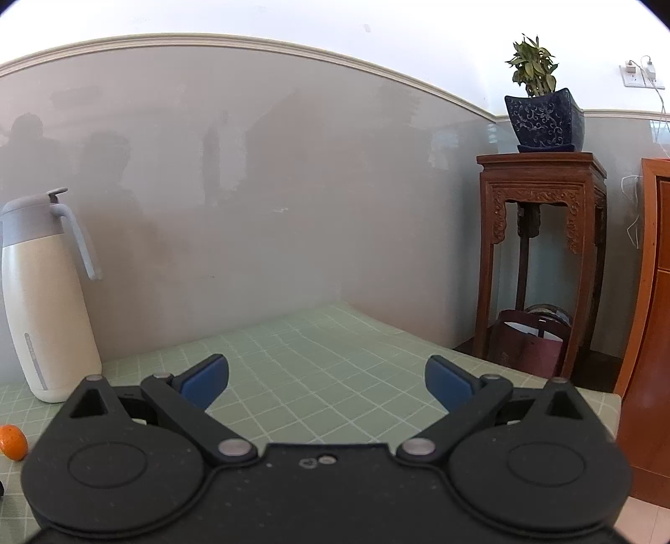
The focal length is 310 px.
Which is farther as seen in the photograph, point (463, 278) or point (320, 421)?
point (463, 278)

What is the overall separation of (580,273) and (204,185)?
0.74 meters

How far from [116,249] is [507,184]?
0.79 m

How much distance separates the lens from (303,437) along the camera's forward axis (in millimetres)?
250

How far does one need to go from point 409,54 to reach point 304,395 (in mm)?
867

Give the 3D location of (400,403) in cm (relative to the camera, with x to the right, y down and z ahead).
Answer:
(7.2, 11.8, 28.7)

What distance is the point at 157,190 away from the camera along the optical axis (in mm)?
414

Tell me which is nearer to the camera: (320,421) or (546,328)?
(320,421)

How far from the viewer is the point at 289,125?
51.5 cm

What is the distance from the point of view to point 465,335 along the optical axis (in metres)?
0.93

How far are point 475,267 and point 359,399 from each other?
77.1 cm

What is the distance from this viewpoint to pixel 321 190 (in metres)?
0.57

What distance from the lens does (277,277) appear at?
1.806ft

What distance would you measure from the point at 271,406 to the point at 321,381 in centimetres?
6.9

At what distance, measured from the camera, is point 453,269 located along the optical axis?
843 millimetres

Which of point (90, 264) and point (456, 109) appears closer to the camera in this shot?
point (90, 264)

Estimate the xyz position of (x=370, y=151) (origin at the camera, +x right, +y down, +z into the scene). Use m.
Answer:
(0.094, -0.285, 0.624)

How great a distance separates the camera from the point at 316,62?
0.52 meters

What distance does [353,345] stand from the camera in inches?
16.81

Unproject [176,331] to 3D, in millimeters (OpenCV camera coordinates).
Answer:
(-246, 76, 461)

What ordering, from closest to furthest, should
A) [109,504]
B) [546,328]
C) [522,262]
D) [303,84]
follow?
[109,504] → [303,84] → [546,328] → [522,262]

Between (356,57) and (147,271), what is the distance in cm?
63.2

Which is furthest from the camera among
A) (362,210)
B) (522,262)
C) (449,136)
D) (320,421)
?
(522,262)
